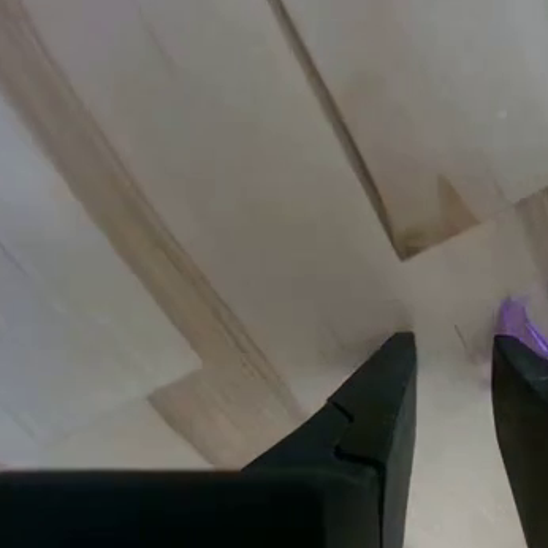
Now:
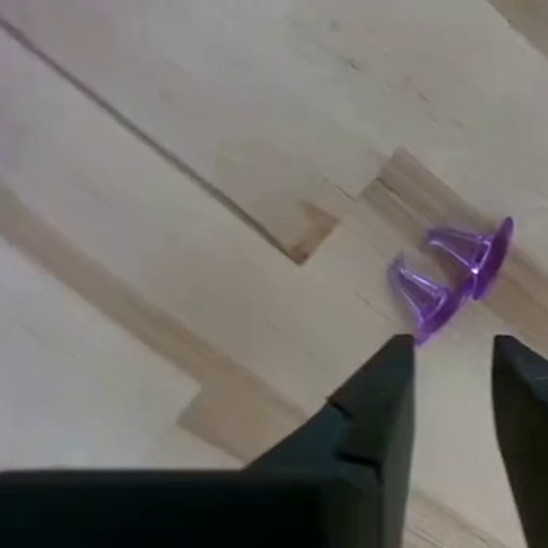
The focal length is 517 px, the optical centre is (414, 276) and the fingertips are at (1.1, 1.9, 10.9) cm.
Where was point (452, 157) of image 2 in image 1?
out of view
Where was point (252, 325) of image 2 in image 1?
[303, 312]
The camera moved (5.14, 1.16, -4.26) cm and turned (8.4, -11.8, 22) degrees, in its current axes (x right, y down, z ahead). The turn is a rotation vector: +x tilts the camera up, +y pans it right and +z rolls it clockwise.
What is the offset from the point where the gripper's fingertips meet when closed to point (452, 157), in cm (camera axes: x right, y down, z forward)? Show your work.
Same point in image 1: out of view, so can't triangulate
Estimated depth: about 14.2 cm
Right of the camera = (x - centre x) * depth / focal length = (452 - 414) * 14.2 / 517 = 1.0 cm
Down from the camera = (y - centre y) * depth / focal length = (157 - 276) * 14.2 / 517 = -3.3 cm
From the fingertips = (right, down, depth) - fingertips = (1.0, -3.3, 14.2) - (1.1, 1.9, 10.9) = (-0.1, -5.2, 3.3) cm
Is that point where the fingertips would close? no
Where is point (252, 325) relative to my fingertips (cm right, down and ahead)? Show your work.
Same point in image 1: (303, 312)
Lens distortion: small
With the camera's turn undone = (303, 312) rotated by (-8.4, 11.8, -22) degrees = (443, 406)
Parallax in x = 443 - 252 = 191 px
Pixels from centre = 443 - 414 = 29 px
Depth = (focal length * move right - pixels from centre * move ahead) / parallax = (517 * 5.14 - 29 * (-4.26)) / 191 = (2657.38 - (-123.54)) / 191 = 2780.92 / 191 = 14.6 cm
Right of the camera = (x - centre x) * depth / focal length = (252 - 414) * 14.6 / 517 = -4.6 cm
Down from the camera = (y - centre y) * depth / focal length = (325 - 276) * 14.6 / 517 = 1.4 cm
From the fingertips = (right, down, depth) - fingertips = (-4.6, 1.4, 14.6) - (1.1, 1.9, 10.9) = (-5.7, -0.5, 3.7) cm
Is that point where the fingertips would close? no
